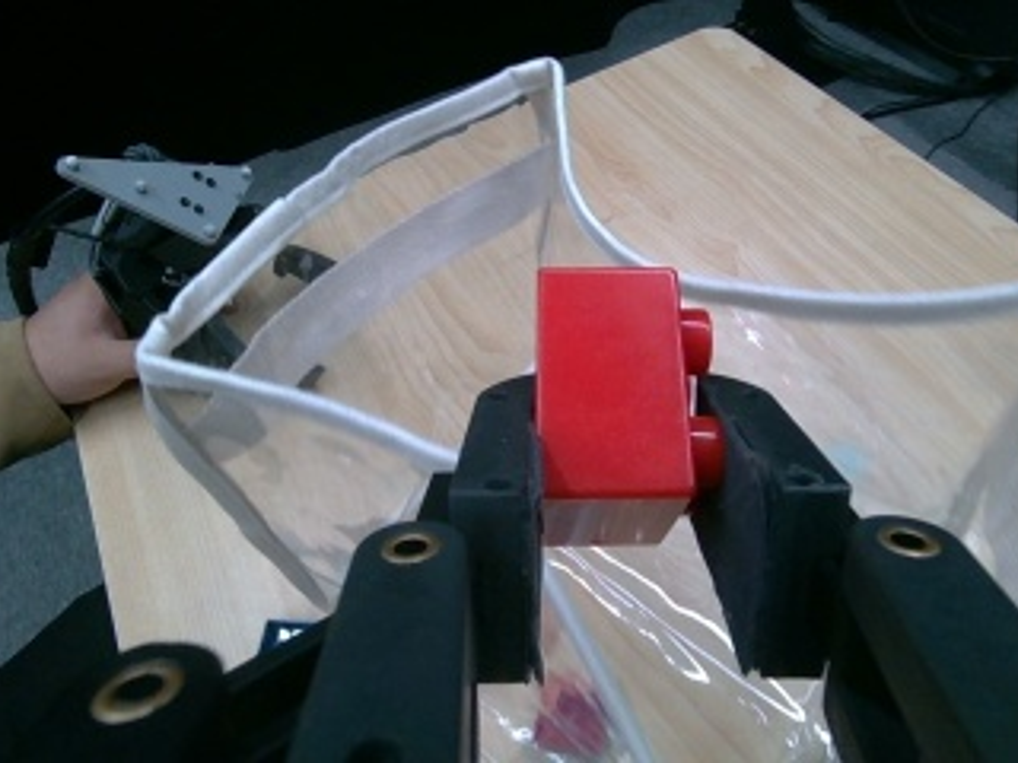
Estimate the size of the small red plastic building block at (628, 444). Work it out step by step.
Real size ≈ 4.3 cm
Edge pixels: (628, 268), (628, 542)
Apparent size = 542 - 268 = 274 px
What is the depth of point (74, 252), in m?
1.49
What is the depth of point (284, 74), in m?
1.31
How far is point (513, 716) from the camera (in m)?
0.32
